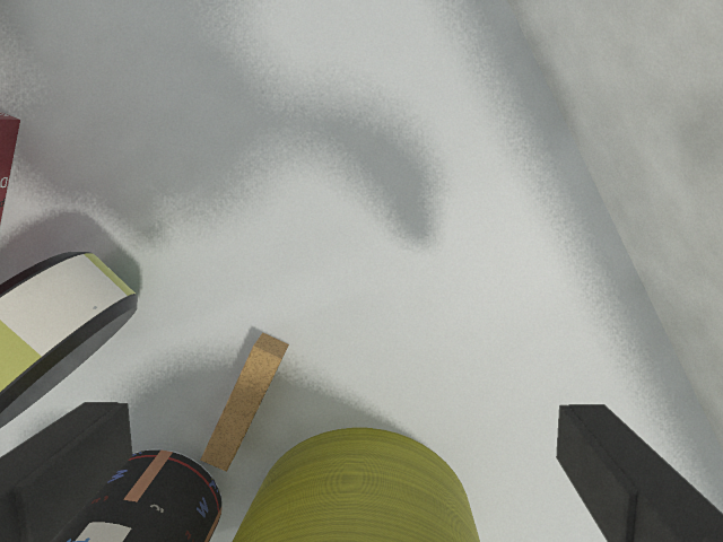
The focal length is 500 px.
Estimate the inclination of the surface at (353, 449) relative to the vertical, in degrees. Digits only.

4

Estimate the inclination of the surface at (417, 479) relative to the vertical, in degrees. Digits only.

3

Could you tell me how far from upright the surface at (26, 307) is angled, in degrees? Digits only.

40

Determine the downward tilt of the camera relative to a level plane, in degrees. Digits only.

74

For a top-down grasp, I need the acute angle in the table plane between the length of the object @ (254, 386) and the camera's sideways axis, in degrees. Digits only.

64

